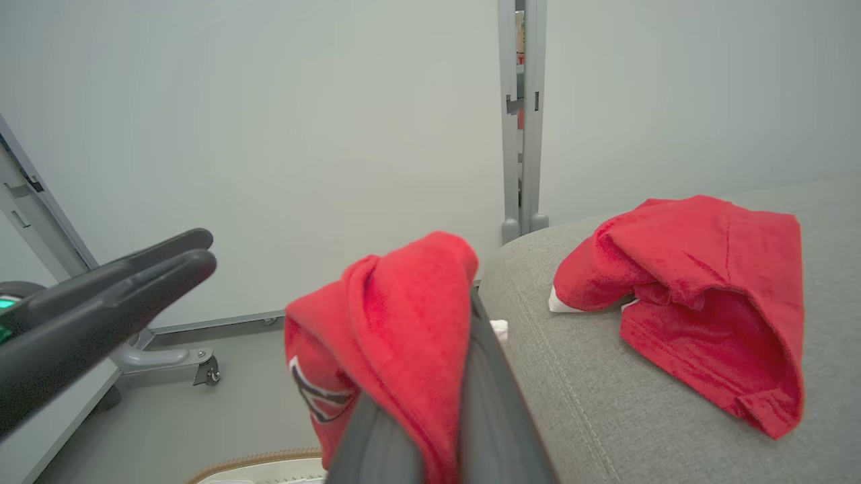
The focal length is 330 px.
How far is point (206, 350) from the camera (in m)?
0.75
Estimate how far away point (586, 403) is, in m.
0.26
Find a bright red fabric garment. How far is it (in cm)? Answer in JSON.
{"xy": [695, 253], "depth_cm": 23.7}
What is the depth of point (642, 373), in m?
0.26
